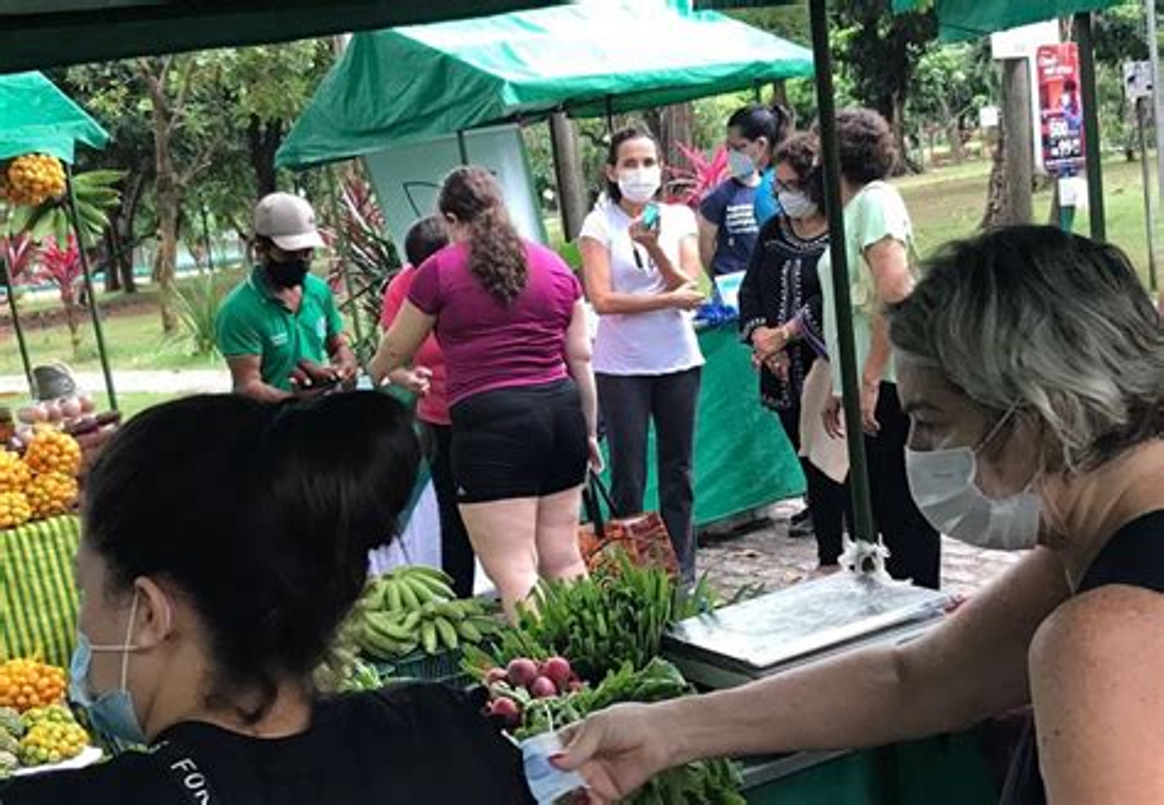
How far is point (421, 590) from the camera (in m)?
3.910
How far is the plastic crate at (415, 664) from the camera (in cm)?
365.1
